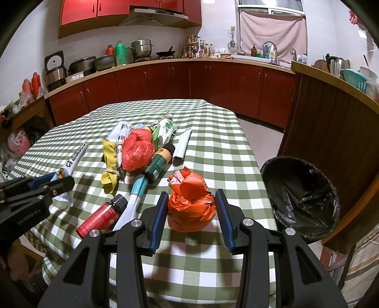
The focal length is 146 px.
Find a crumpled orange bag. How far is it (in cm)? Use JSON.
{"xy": [190, 206], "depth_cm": 10.2}
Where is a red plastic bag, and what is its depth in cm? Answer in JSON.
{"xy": [137, 151], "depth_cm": 16.8}
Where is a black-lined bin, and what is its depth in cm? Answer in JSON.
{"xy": [301, 197], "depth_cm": 30.1}
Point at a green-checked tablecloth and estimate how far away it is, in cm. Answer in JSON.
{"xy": [213, 151], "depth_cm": 23.0}
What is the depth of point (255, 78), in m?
1.338
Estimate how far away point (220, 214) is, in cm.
9.8
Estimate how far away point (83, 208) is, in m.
0.152
